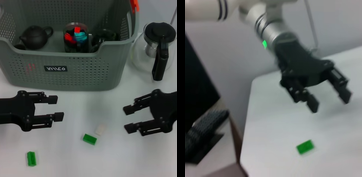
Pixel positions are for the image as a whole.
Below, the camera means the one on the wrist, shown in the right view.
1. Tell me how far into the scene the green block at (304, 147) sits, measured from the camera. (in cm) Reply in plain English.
The green block at (304, 147) has a depth from the camera of 41.2 cm.
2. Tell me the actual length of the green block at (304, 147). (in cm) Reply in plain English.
The overall length of the green block at (304, 147) works out to 3.2 cm.
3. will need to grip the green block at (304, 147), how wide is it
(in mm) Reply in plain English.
In reality, the green block at (304, 147) is 18 mm wide.
